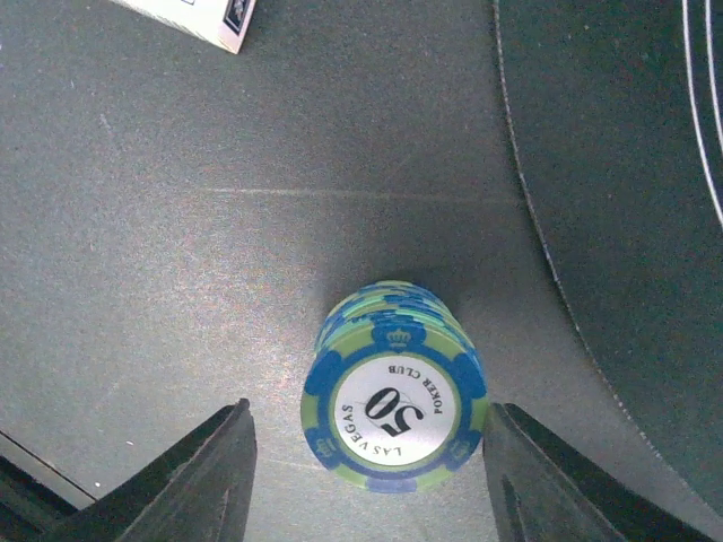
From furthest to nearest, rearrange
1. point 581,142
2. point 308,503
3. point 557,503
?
1. point 308,503
2. point 581,142
3. point 557,503

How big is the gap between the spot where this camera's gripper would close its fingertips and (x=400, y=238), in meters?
0.054

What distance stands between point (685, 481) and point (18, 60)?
0.232 meters

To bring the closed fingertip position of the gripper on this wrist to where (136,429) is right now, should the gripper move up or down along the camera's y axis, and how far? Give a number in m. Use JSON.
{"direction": "down", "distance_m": 0.019}

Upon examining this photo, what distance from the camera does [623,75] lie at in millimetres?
112

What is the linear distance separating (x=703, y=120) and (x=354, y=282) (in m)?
0.101

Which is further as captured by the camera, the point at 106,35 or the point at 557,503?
the point at 106,35

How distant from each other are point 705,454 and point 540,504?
0.104 m

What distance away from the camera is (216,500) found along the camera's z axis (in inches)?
2.92

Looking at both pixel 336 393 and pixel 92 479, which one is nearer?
pixel 336 393

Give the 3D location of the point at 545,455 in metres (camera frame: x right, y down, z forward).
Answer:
(0.029, 0.028, 0.067)

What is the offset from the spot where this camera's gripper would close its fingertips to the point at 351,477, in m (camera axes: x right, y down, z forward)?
(-0.004, 0.012, 0.001)

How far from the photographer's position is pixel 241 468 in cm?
8.5

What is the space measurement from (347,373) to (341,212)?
1.99 inches

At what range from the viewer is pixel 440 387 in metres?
0.092

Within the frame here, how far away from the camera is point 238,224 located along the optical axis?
12.8cm

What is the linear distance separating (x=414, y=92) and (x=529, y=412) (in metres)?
0.100

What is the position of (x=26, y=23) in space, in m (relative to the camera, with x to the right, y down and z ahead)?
(-0.090, -0.068, 0.120)

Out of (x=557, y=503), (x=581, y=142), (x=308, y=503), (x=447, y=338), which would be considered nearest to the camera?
(x=557, y=503)

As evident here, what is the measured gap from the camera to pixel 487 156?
12.0cm

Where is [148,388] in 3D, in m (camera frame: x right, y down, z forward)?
(-0.067, 0.038, 0.142)

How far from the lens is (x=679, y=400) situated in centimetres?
12.9

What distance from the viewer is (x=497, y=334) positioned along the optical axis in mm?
130

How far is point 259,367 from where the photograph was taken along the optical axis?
5.41 inches

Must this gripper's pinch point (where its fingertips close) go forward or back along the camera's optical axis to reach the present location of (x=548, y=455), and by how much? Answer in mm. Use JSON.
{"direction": "back", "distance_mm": 29}

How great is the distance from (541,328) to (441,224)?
0.141 ft

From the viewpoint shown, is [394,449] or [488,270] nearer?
[394,449]
